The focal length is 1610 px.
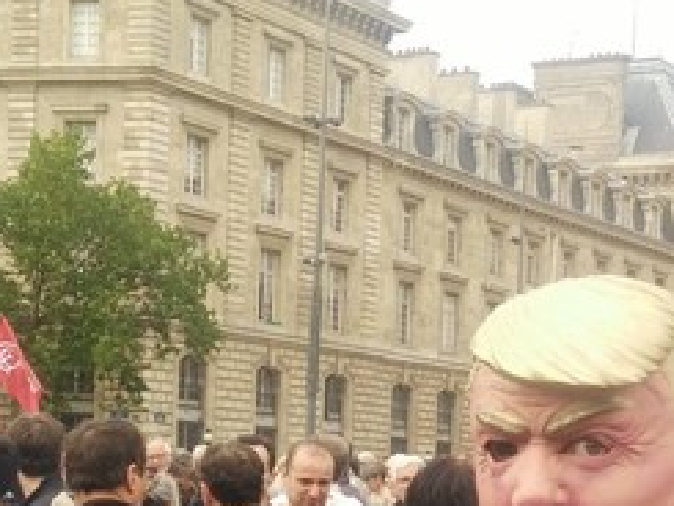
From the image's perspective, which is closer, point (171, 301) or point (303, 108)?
point (171, 301)

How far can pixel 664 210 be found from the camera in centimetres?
7553

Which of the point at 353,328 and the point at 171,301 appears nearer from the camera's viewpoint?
the point at 171,301

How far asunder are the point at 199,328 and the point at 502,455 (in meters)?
40.4

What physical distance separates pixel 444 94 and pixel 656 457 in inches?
2671

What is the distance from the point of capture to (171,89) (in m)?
46.9

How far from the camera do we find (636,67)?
3069 inches

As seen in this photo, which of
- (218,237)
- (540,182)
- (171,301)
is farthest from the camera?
(540,182)

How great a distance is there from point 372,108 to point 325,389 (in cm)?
987

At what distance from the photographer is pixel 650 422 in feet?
5.89

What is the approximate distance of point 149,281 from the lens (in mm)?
41377

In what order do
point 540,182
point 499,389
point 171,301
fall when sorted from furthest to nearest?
point 540,182 > point 171,301 > point 499,389

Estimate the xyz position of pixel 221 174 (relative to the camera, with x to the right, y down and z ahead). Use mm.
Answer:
(-3469, -2338, 49388)

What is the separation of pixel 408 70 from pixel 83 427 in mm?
63796

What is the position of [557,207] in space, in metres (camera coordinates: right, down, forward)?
(9.22, -1.88, 67.46)

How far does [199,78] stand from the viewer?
4867 cm

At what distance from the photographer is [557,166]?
6892 cm

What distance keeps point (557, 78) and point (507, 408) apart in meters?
76.9

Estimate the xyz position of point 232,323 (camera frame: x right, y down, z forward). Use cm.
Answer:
(-315, 214, 4904)

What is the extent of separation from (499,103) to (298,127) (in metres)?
20.6

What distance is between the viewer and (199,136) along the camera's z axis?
48.8 metres

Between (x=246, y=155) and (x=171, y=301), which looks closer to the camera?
(x=171, y=301)

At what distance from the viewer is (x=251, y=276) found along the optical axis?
50507 mm
